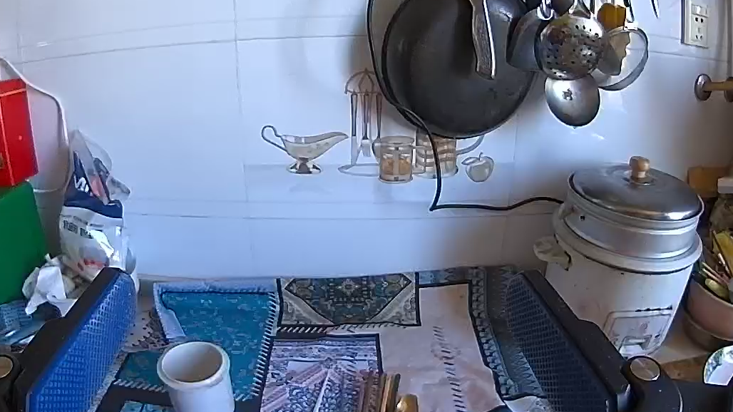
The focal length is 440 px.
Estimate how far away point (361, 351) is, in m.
0.633
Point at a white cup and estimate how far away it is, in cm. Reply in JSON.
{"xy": [193, 370], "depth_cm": 50.8}
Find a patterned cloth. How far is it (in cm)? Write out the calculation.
Location: (367, 299)
Endpoints: (282, 300), (416, 299)
Apparent size = √((416 - 282)² + (300 - 299)²) = 134 px
Real size ≈ 23.4 cm
Distance from the camera = focal length · real size / apparent size = 440 · 23.4 / 134 = 76.8 cm
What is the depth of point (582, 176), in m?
0.574
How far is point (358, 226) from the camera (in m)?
0.717
